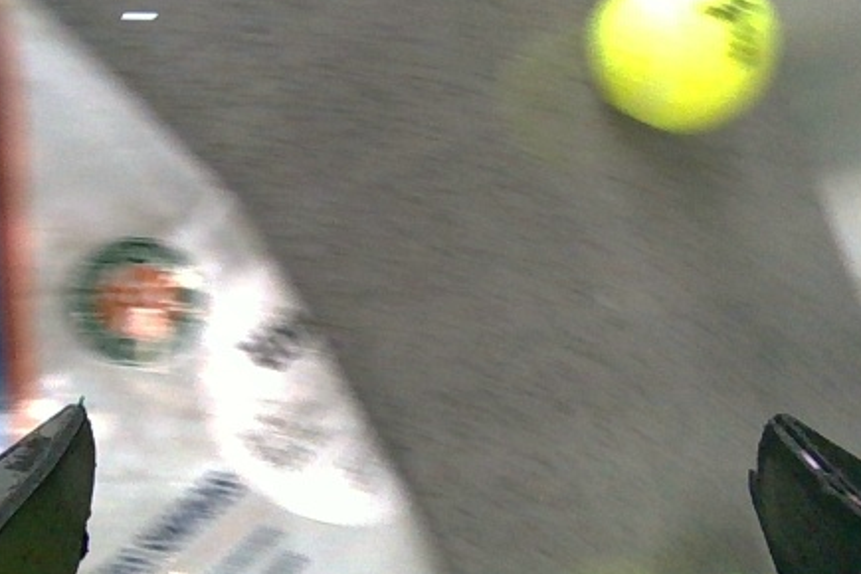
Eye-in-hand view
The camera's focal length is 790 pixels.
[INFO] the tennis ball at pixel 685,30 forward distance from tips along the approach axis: 0.225 metres
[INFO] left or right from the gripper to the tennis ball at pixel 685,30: Right
